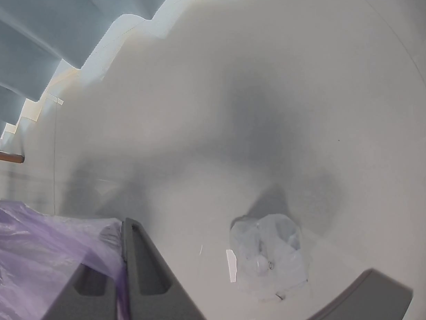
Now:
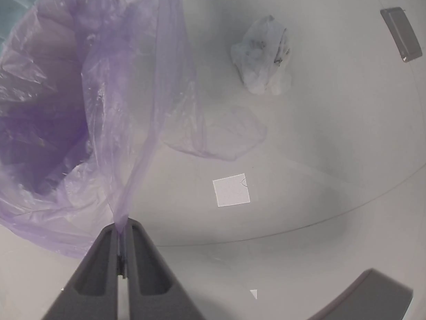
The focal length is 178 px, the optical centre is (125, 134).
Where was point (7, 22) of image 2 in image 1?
[4, 105]
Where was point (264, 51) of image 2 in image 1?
[264, 272]
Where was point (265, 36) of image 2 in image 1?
[271, 256]
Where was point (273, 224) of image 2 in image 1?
out of view
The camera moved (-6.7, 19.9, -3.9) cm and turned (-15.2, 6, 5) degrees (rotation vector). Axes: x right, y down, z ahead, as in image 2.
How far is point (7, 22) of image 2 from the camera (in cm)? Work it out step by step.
Match in image 1: (4, 105)
Lens distortion: too large to triangulate
Depth ≈ 48.9 cm
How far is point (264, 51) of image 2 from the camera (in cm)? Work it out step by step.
Match in image 1: (264, 272)
Lens distortion: too large to triangulate
Depth ≈ 19.8 cm
